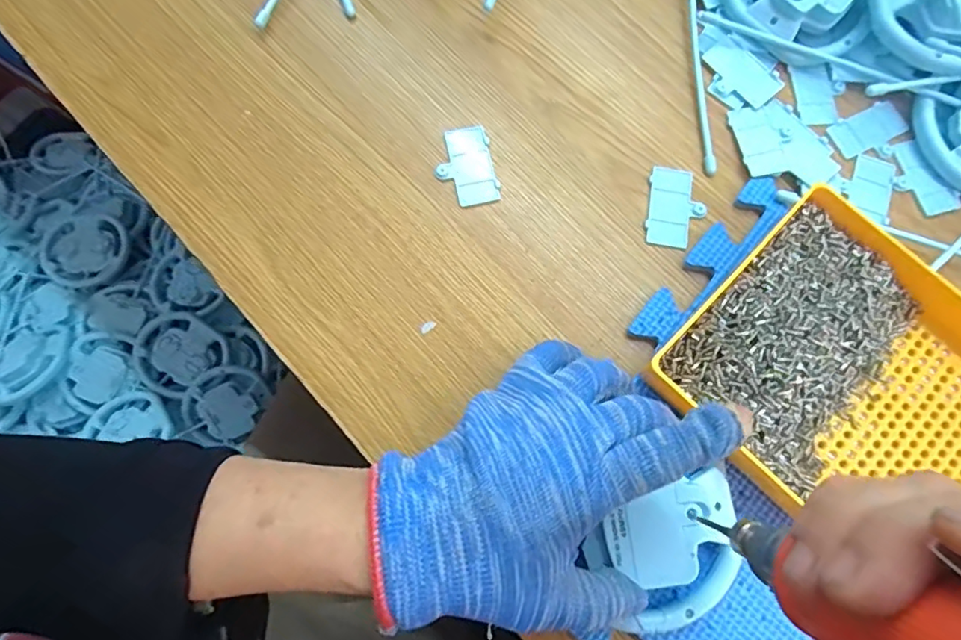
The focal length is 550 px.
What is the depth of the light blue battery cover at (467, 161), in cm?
34.8
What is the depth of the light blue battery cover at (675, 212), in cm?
34.5
